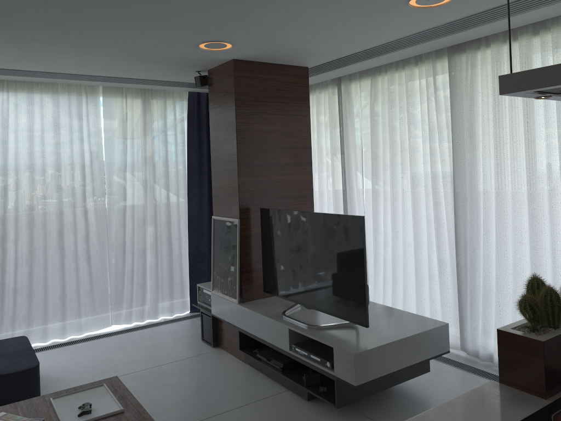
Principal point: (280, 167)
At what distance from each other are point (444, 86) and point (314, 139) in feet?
6.04

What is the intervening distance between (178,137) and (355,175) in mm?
2072

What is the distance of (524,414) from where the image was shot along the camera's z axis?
159 centimetres

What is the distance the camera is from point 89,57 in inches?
151

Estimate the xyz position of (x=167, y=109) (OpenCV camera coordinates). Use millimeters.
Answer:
(-1292, -661, 5528)

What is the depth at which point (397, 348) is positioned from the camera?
3.04 meters

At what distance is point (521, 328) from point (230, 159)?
2.76 m

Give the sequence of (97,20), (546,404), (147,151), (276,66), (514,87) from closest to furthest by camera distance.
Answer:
(514,87) < (546,404) < (97,20) < (276,66) < (147,151)

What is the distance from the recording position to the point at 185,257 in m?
5.60

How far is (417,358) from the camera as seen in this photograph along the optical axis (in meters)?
3.14

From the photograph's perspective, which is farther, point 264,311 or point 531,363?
point 264,311

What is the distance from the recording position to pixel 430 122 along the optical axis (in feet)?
13.8

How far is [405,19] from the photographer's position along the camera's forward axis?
10.4ft

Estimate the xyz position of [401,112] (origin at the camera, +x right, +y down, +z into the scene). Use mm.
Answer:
(1127, -509, 4514)

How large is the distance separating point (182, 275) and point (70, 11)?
3.48 metres

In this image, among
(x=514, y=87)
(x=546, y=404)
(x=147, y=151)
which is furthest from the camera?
(x=147, y=151)

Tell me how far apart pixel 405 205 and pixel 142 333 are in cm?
292

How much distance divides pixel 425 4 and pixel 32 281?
424 cm

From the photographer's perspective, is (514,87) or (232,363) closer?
(514,87)

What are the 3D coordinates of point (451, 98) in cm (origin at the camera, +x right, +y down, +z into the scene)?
(143, -57, 403)

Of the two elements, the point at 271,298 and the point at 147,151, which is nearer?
the point at 271,298

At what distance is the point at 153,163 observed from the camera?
5.38 m

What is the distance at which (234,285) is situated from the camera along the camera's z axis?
408 centimetres
